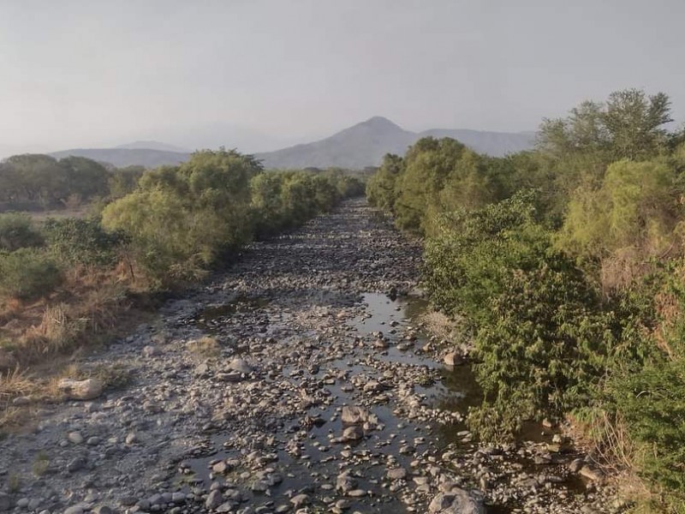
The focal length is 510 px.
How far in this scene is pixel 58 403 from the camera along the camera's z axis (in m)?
17.0

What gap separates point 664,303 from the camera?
1265 centimetres

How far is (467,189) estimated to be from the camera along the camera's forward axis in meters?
37.8

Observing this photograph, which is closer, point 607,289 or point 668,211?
point 607,289

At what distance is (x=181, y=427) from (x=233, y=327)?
1062 centimetres

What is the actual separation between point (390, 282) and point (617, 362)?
75.8 ft

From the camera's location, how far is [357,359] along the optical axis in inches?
825

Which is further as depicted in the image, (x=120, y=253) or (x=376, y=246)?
(x=376, y=246)

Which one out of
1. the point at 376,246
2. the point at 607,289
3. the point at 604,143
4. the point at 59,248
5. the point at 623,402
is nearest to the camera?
the point at 623,402

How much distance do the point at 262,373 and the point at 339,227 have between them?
164ft

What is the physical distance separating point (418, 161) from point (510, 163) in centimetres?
959

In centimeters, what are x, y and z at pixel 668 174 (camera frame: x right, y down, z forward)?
(1398, -354, 2178)

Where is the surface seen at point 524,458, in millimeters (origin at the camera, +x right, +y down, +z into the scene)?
(4773, 5290, 13320)

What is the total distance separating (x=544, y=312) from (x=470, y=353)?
619 centimetres

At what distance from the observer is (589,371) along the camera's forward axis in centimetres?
1292

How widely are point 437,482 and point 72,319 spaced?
61.1 feet

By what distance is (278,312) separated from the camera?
94.2 feet

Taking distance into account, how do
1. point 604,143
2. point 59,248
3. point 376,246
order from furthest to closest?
point 376,246 → point 604,143 → point 59,248

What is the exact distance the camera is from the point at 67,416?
52.6 ft

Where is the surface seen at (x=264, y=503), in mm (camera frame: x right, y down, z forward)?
(-1832, 5757, 11875)

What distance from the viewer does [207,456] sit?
13.9 metres

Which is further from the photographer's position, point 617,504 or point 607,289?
point 607,289

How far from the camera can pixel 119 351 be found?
2231 cm
